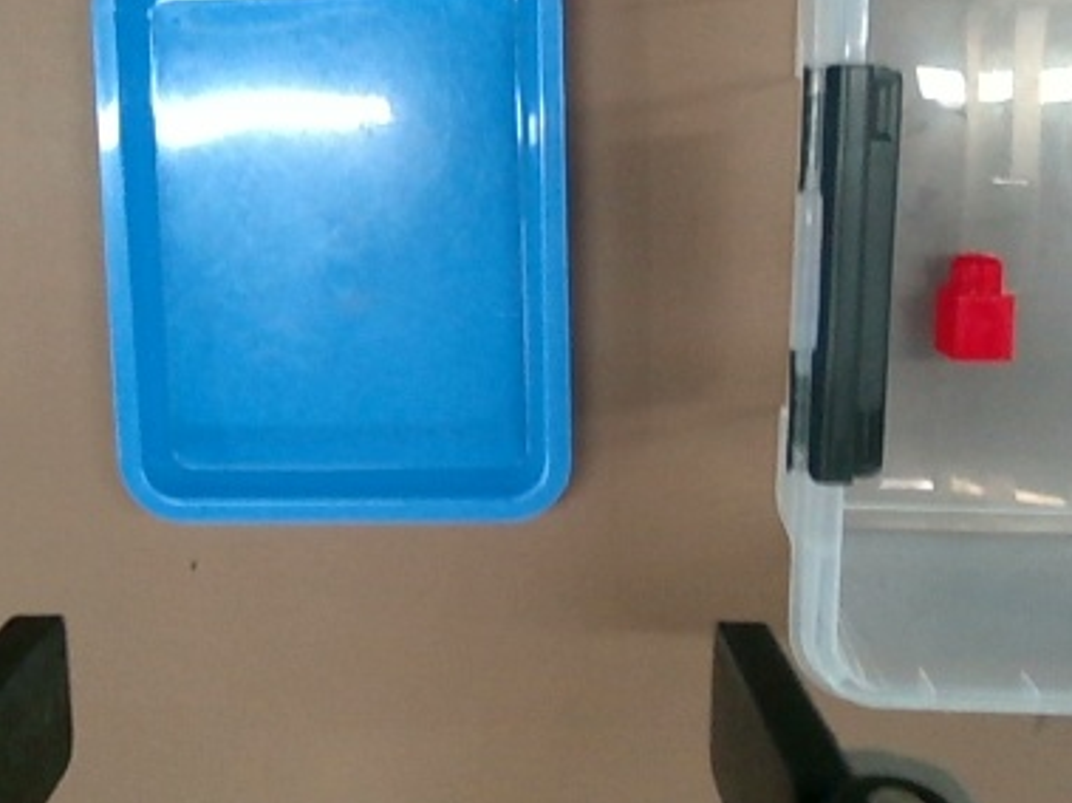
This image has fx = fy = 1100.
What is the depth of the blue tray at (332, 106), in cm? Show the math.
True size: about 26.1 cm
Edge pixels: (107, 233), (565, 223)
Size in pixels = sqrt((565 - 107)^2 + (233 - 223)^2) = 458 px
Depth = focal length * true size / size in pixels = 1100 * 26.1 / 458 = 62.7 cm
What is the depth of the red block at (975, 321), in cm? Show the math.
True size: about 5.8 cm
Edge pixels: (975, 253), (975, 360)
Size in pixels = 360 - 253 = 107 px
Depth = focal length * true size / size in pixels = 1100 * 5.8 / 107 = 59.6 cm
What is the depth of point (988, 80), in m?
0.610
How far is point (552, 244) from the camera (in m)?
0.614
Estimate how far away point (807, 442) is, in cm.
47.4
